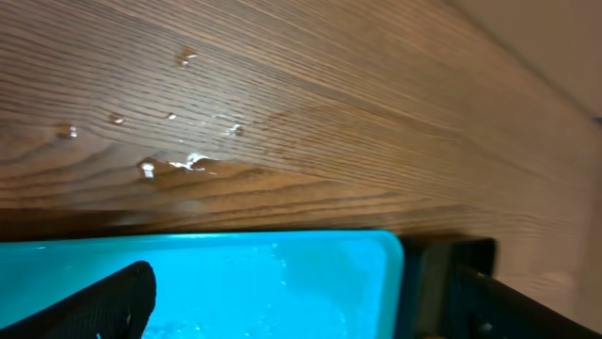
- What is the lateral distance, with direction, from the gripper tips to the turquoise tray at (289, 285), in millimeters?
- left by 13 millimeters
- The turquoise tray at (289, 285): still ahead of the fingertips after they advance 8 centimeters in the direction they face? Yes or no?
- yes
